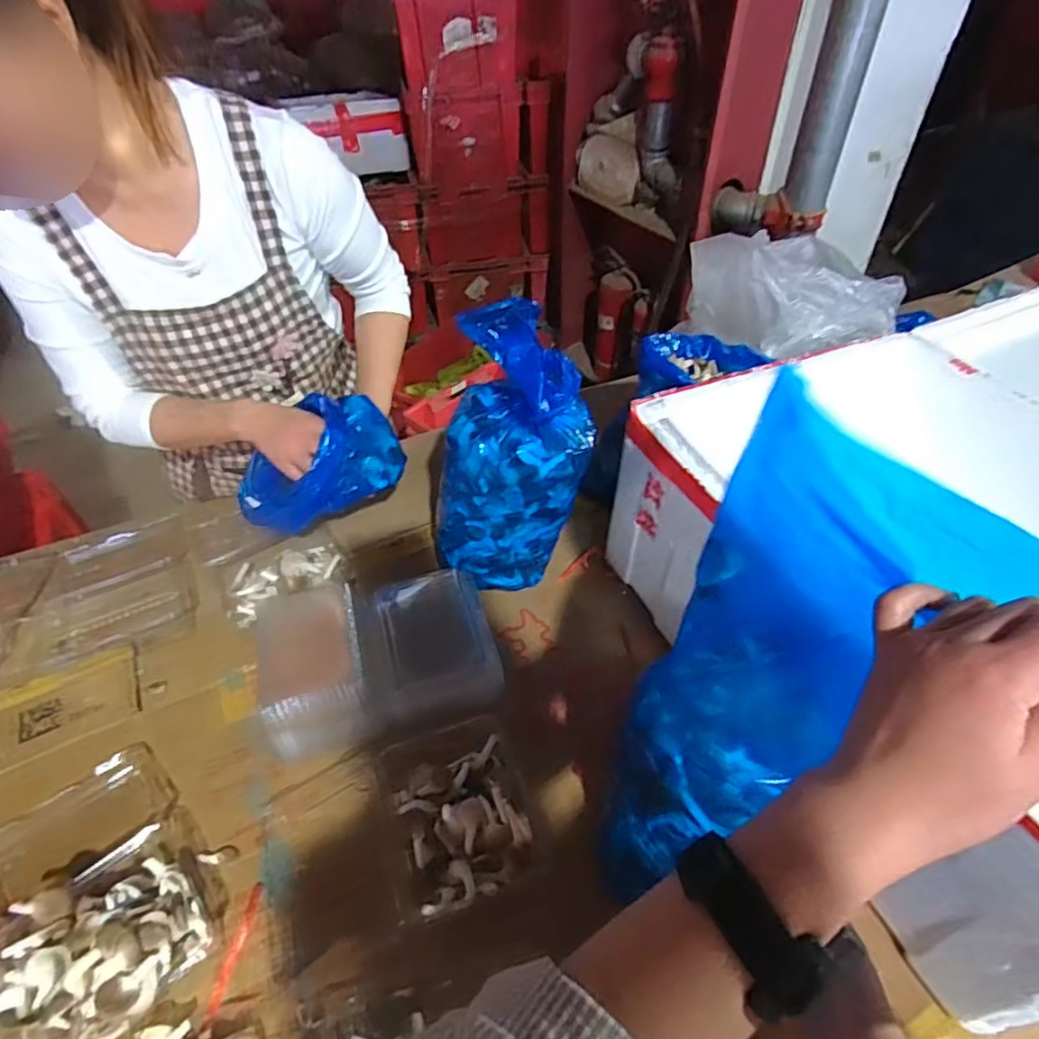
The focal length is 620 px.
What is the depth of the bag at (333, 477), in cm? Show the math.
Edge pixels: (238, 501), (392, 426)
True span ~ 21.9 cm
Span in pixels = sqrt((392 - 238)**2 + (501 - 426)**2) = 171 px
Depth = focal length * true span / span in pixels = 620 * 21.9 / 171 = 79.4 cm
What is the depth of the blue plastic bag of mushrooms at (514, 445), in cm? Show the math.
Edge pixels: (535, 303), (501, 591)
True span ~ 35.0 cm
Span in pixels = sqrt((535 - 501)**2 + (591 - 303)**2) = 290 px
Depth = focal length * true span / span in pixels = 620 * 35.0 / 290 = 74.8 cm
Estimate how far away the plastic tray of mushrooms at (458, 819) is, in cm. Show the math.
Edge pixels: (430, 730), (476, 904)
True span ~ 18.4 cm
Span in pixels = sqrt((476 - 430)**2 + (904 - 730)**2) = 180 px
Depth = focal length * true span / span in pixels = 620 * 18.4 / 180 = 63.4 cm
